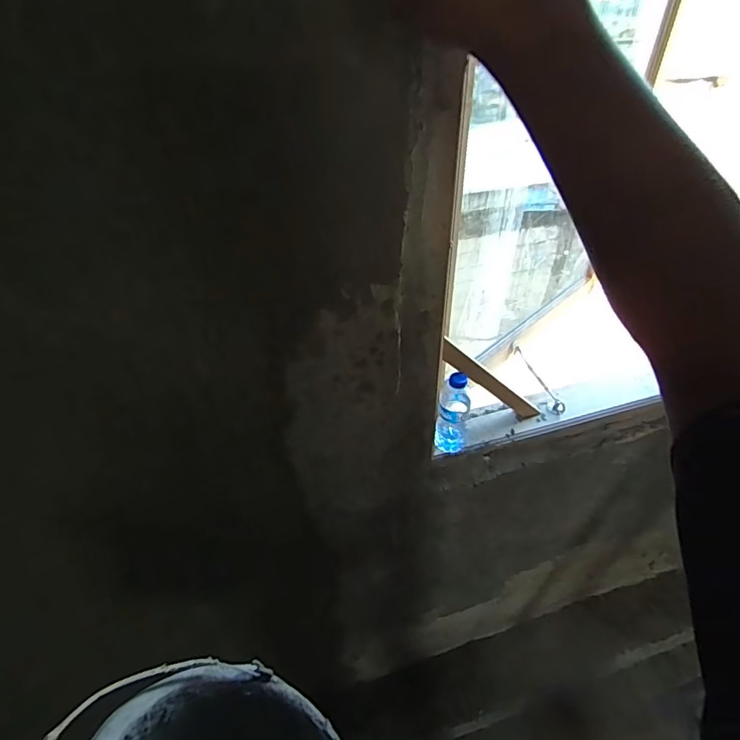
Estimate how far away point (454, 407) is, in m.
0.794
